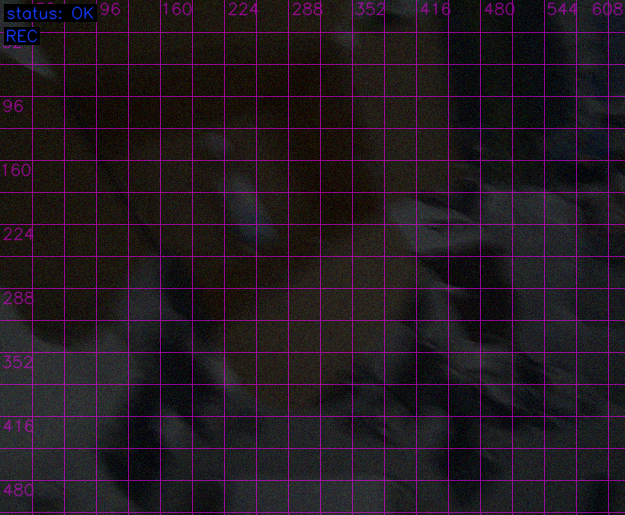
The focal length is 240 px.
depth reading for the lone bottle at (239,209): 341mm.
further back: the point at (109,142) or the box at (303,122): The box at (303,122).
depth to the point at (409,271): 328mm.
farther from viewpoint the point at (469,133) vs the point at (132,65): The point at (469,133).
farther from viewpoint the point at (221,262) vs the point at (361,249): The point at (221,262).
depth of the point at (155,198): 316mm.
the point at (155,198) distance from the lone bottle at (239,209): 114mm.
